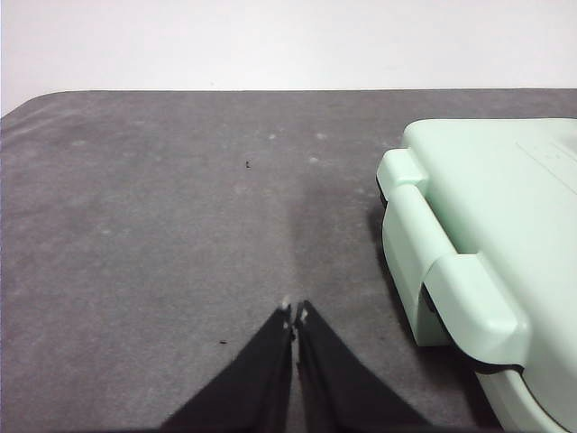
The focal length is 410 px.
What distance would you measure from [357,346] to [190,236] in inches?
6.56

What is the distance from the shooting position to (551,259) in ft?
0.61

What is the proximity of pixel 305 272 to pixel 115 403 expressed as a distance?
0.479 feet

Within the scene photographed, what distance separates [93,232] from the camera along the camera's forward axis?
0.34 meters

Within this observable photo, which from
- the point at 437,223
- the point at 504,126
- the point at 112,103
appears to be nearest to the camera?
the point at 437,223

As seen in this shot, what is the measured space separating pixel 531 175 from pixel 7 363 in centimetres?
32.9

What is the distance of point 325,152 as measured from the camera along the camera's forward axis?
482 mm

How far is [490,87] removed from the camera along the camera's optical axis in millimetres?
706

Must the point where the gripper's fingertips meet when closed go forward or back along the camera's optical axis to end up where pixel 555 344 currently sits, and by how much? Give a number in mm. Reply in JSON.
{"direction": "forward", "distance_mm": 31}

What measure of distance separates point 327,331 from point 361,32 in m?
0.64

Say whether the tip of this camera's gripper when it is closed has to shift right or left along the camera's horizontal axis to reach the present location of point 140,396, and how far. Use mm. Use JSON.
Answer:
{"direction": "left", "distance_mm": 84}

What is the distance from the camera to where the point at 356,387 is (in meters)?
0.08

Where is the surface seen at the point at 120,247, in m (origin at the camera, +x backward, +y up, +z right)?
(-0.326, -0.024, -0.139)

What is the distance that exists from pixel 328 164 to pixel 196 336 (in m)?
0.26

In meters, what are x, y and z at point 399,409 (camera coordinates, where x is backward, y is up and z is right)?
(-0.070, -0.033, 0.018)

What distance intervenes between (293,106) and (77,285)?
1.371 ft

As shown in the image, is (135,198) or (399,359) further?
(135,198)

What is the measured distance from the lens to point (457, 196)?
0.24 meters

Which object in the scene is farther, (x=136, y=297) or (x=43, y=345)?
(x=136, y=297)

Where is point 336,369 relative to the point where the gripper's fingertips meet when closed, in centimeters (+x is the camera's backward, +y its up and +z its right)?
(4.1, -0.1, 0.7)

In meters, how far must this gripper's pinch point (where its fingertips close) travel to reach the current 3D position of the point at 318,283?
0.17

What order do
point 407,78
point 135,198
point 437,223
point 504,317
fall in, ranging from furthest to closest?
point 407,78
point 135,198
point 437,223
point 504,317

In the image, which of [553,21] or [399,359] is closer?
[399,359]

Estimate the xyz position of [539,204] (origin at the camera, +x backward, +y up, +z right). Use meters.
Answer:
(-0.224, 0.007, 0.133)

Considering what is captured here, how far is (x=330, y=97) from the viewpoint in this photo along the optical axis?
657 millimetres

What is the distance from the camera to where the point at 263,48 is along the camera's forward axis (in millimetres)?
646

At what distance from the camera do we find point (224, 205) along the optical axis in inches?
15.04
